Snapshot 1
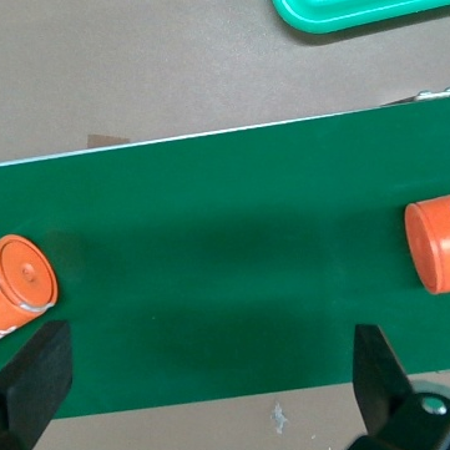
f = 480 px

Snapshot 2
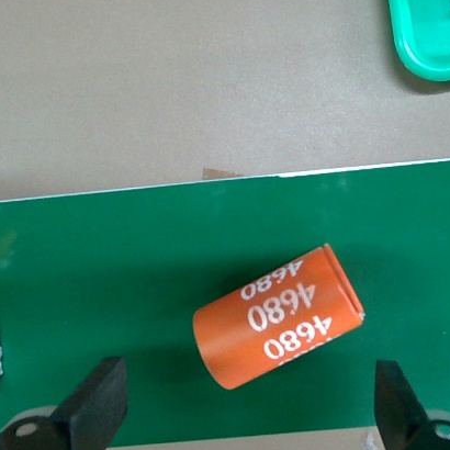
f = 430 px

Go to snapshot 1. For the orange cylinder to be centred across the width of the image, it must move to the right.
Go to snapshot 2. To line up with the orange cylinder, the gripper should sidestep right.
